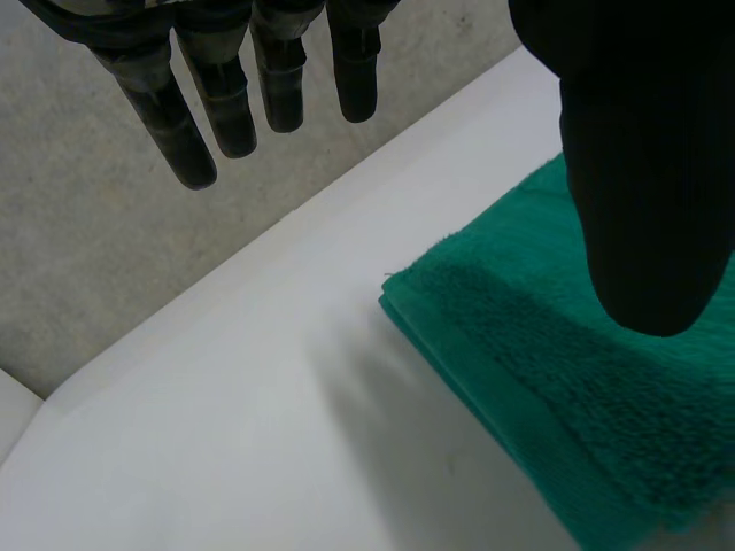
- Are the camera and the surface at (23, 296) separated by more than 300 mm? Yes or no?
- Yes
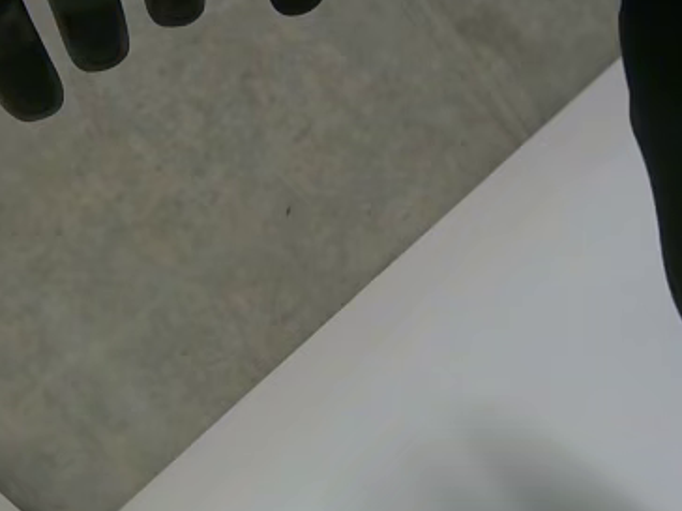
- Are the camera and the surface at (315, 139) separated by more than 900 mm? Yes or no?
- No
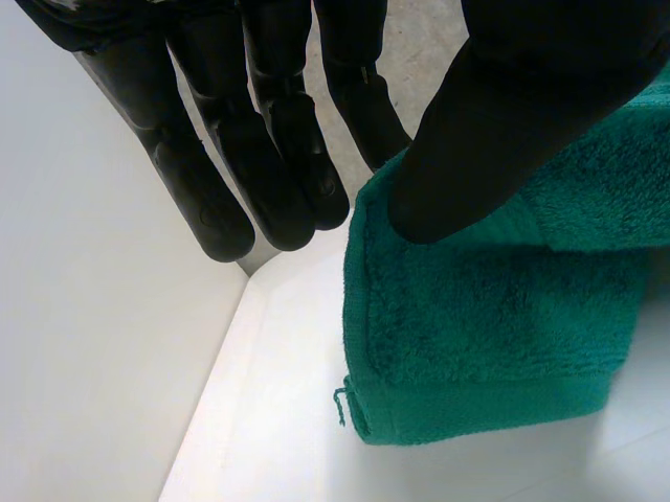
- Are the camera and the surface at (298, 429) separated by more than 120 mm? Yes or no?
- Yes
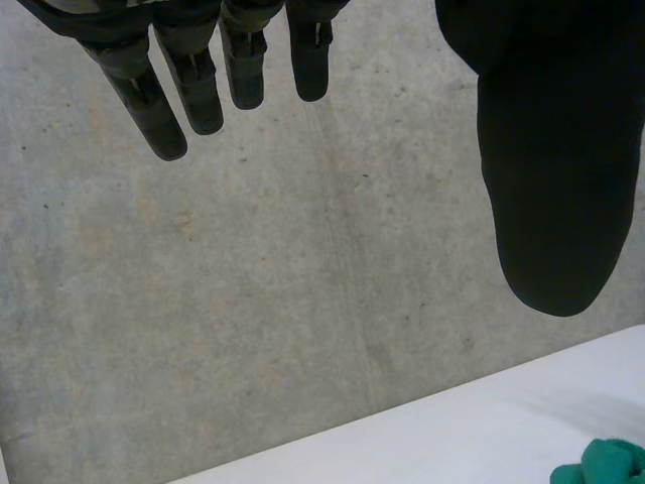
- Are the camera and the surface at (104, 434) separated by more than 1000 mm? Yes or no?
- No
